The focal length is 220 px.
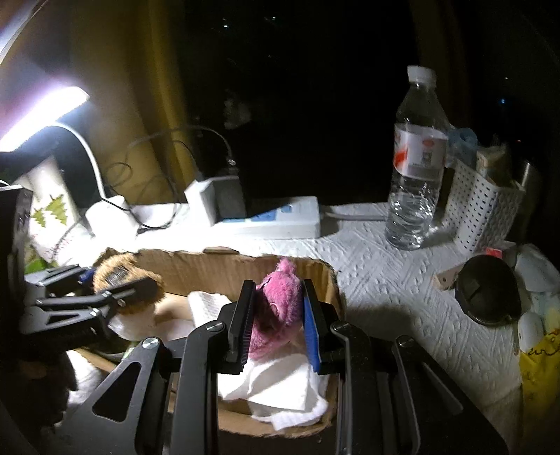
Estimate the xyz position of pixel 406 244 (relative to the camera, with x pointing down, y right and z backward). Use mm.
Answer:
(22, 171, -247)

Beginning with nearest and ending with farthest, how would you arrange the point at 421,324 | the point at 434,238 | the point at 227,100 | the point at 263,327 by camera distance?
the point at 263,327, the point at 421,324, the point at 434,238, the point at 227,100

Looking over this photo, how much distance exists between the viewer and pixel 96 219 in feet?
0.926

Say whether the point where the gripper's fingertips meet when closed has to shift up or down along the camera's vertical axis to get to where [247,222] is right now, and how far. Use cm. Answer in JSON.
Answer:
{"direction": "up", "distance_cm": 4.5}

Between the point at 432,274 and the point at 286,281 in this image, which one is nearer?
the point at 286,281

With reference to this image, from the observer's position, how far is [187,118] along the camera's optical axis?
0.409 meters

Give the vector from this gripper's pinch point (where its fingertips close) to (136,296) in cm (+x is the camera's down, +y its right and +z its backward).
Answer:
(1.8, -11.3, -0.9)

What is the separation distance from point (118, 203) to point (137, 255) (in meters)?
0.174

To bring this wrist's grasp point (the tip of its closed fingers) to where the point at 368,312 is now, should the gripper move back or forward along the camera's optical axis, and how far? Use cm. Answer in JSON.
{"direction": "forward", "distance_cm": 6.3}

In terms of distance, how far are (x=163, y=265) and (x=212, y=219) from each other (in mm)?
108

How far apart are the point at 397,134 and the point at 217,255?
22.1 centimetres

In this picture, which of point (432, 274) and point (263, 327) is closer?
point (263, 327)

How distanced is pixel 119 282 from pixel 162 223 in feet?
0.754

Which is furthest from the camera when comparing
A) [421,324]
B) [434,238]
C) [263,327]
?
[434,238]

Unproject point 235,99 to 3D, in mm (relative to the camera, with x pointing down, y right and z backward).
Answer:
(-265, -87, -382)

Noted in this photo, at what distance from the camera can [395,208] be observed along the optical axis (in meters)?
0.235

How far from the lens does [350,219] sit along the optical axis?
1.026 ft

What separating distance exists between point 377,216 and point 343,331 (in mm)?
273

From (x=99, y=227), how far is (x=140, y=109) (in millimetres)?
278

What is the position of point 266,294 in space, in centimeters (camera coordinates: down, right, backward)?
(3.7, -0.6, -11.4)

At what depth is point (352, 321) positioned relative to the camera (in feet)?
0.611

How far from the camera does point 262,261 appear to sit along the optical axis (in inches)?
6.80

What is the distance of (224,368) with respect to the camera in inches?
2.61

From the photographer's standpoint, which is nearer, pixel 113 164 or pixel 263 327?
pixel 263 327

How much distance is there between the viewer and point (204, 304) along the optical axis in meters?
0.174

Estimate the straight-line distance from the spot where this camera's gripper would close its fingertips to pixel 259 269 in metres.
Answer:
0.051

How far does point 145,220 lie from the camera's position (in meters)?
0.364
